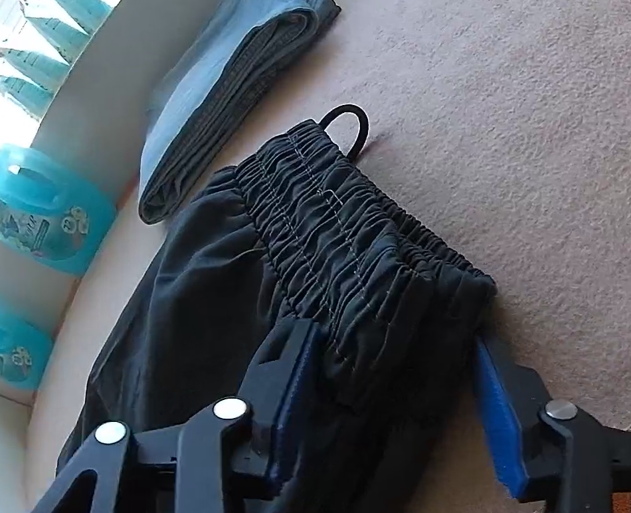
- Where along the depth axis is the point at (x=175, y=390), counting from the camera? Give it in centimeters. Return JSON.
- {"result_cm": 16.0}
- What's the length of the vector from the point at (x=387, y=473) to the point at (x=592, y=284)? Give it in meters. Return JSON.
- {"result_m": 0.085}
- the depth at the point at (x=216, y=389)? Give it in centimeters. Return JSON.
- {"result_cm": 15.6}
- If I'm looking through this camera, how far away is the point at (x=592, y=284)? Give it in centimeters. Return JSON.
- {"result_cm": 10.3}
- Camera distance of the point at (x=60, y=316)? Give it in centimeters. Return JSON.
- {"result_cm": 67.4}
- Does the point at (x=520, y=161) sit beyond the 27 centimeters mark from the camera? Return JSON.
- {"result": false}
